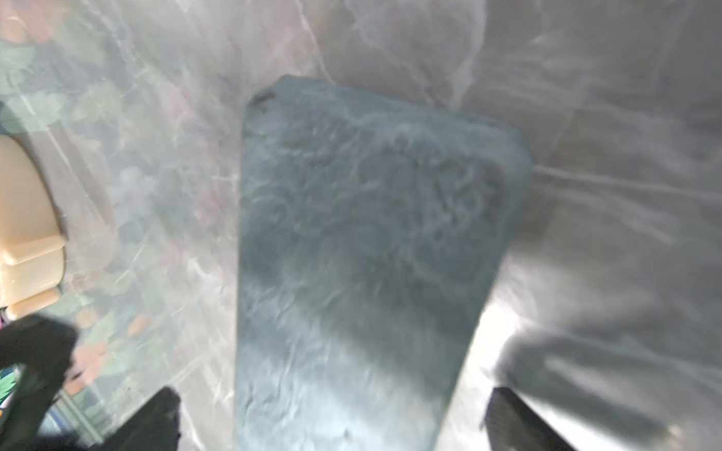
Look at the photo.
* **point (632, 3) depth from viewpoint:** 7.4 centimeters
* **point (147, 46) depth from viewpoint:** 13.7 centimeters
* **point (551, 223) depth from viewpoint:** 9.1 centimeters
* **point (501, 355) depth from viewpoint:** 10.6 centimeters
